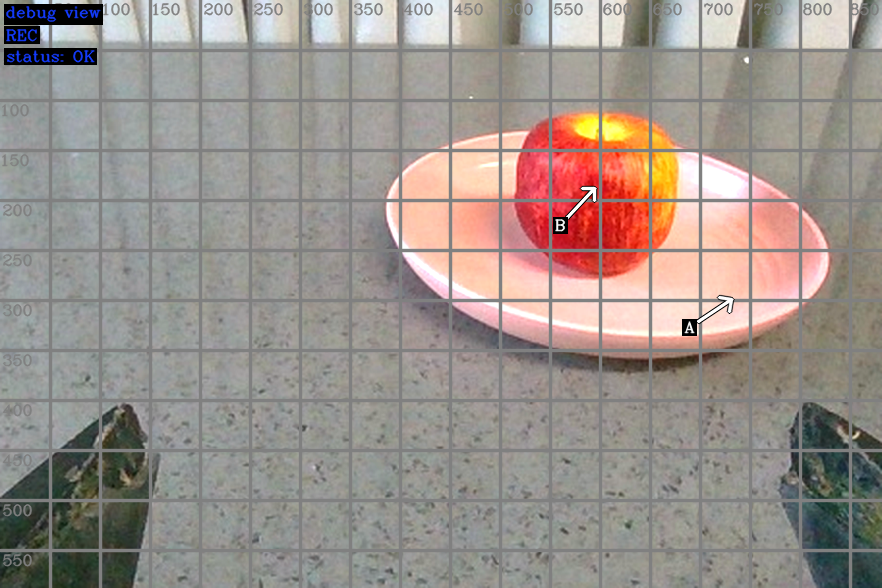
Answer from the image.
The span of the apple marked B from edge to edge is 68 mm.
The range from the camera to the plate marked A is 331 mm.
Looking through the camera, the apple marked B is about 314 mm away.
